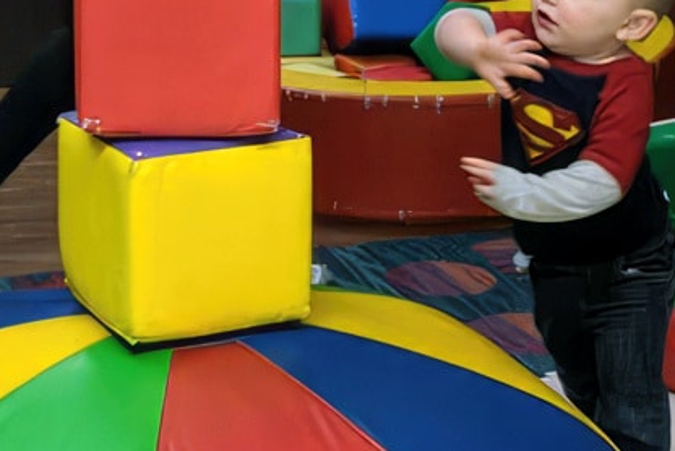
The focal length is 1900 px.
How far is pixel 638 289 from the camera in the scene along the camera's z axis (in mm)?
2476

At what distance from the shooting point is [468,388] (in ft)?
7.29

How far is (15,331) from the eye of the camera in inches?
89.0

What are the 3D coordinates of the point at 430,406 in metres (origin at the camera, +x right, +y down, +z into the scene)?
(0.10, 0.20, 2.16)

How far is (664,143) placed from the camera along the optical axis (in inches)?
117

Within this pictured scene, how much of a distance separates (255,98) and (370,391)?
0.36 m

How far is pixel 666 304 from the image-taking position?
251 cm

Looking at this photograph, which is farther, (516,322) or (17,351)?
(516,322)

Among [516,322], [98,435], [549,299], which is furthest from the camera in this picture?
[516,322]

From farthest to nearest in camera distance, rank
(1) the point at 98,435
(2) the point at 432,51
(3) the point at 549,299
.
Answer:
(2) the point at 432,51 → (3) the point at 549,299 → (1) the point at 98,435

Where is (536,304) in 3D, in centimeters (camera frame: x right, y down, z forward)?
(26, 10, 256)

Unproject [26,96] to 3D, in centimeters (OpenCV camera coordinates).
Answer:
(-44, -18, 269)

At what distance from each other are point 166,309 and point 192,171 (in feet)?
0.54

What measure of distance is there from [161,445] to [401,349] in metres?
0.36

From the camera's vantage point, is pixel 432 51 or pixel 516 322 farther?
pixel 432 51

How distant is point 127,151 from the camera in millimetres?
2140

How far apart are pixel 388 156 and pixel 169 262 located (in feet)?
5.36

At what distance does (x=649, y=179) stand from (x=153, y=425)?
80cm

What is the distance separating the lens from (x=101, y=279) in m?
2.22

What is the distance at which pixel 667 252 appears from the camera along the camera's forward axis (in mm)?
2502

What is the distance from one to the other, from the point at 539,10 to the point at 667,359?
0.88m

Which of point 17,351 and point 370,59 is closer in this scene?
point 17,351

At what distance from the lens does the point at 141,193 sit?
2.11 meters
